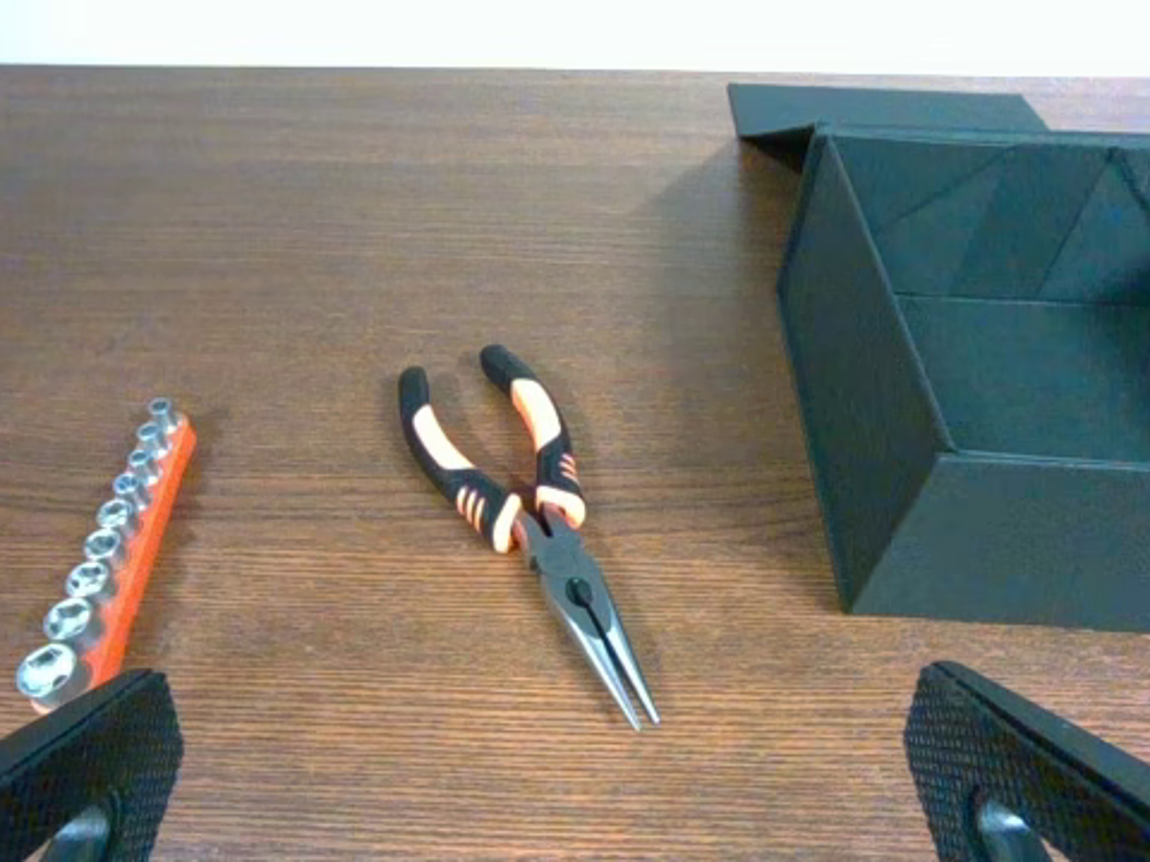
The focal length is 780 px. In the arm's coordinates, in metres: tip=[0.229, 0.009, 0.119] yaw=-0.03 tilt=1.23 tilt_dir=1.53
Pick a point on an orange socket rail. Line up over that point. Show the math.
Orange socket rail: at (111, 556)
Spot straight below the gripper: below the picture
Gap right in the picture: about -0.139 m
Gap up in the picture: about 0.103 m
Picture right, in the arm's axes = (cos(yaw), sin(yaw)) = (cos(-0.03), sin(-0.03)) = (1.000, -0.030)
Picture up, in the arm's axes = (-sin(yaw), cos(yaw)) = (0.030, 1.000)
Move = gap right * picture right + gap up * picture up = -0.139 * (1.000, -0.030) + 0.103 * (0.030, 1.000) = (-0.136, 0.107) m
New position = tip + move = (0.229, 0.009) + (-0.136, 0.107) = (0.093, 0.116) m
Distance to move = sqrt((-0.136)^2 + 0.107^2) = 0.173 m
Lined up already (within 0.02 m)? 0.173 >= 0.02, so no
